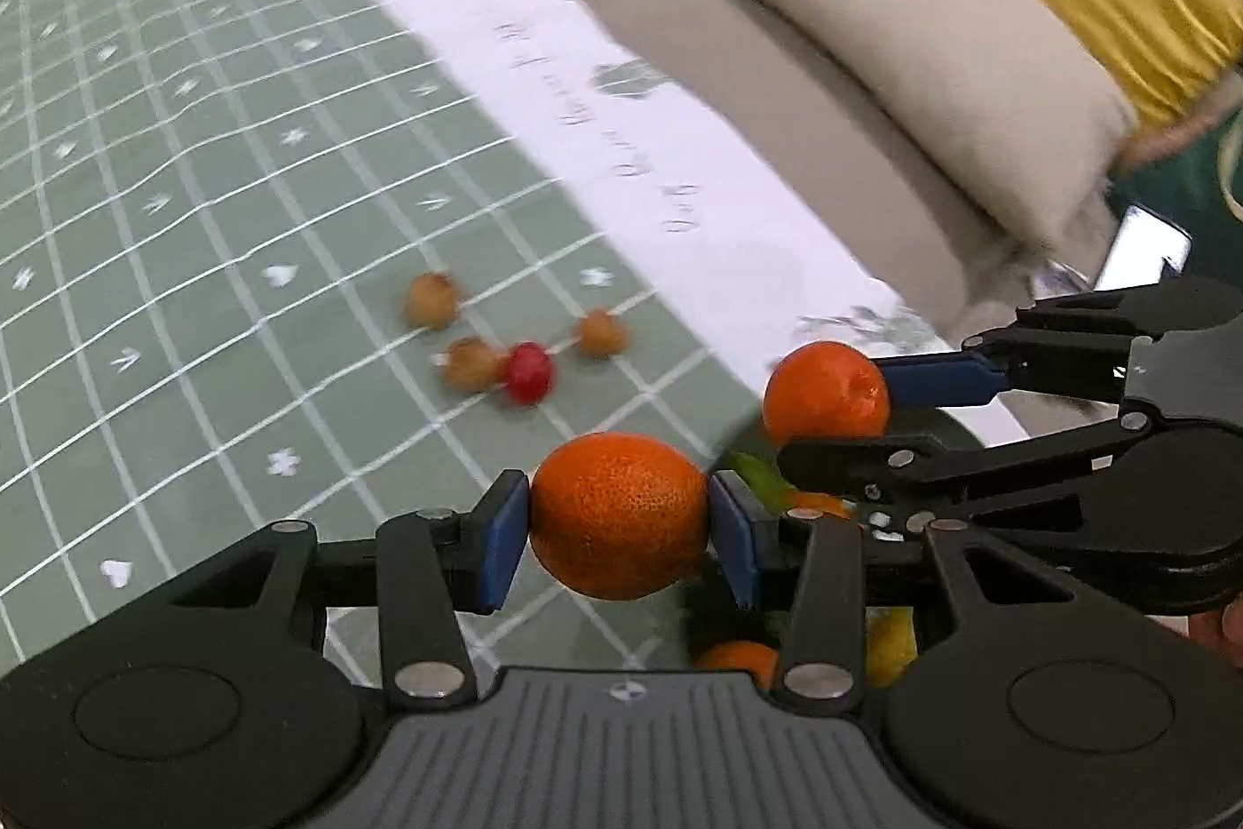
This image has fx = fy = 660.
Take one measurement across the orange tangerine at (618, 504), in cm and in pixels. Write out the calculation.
Real size ≈ 3.9 cm
Edges: (618, 432), (618, 601)
Size in pixels = 601 − 432 = 169 px
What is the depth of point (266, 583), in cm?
7.5
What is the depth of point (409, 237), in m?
0.35
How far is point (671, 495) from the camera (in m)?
0.14
